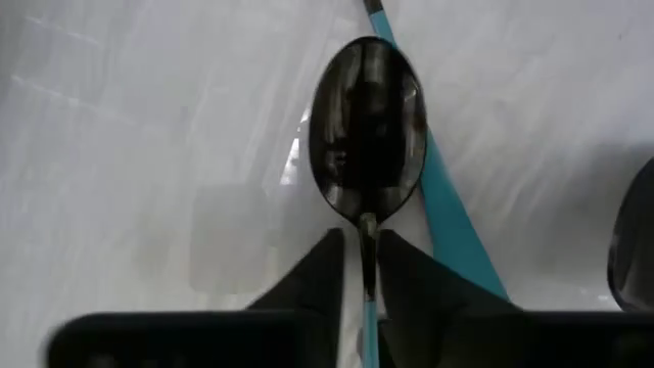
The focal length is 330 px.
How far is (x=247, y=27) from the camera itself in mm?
86

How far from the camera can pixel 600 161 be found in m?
0.087

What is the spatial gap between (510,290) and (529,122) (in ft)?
0.155

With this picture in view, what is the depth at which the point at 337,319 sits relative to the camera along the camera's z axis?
0.074 meters

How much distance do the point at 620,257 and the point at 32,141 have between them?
169mm

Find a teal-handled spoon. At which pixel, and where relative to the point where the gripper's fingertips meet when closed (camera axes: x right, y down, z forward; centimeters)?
(367, 127), offset (-0.1, -3.4, -2.7)

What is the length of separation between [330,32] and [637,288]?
110mm

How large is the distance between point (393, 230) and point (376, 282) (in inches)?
0.62

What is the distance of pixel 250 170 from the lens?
3.62 inches

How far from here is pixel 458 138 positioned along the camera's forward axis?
0.288ft

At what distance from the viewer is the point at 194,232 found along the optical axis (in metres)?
0.095

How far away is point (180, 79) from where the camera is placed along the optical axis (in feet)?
0.292

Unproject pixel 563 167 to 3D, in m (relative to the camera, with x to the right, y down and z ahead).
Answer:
(0.063, -0.005, 0.088)

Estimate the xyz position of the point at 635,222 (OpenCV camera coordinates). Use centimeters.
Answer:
(8.3, 1.0, 8.9)

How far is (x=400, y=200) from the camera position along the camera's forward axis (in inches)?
3.43
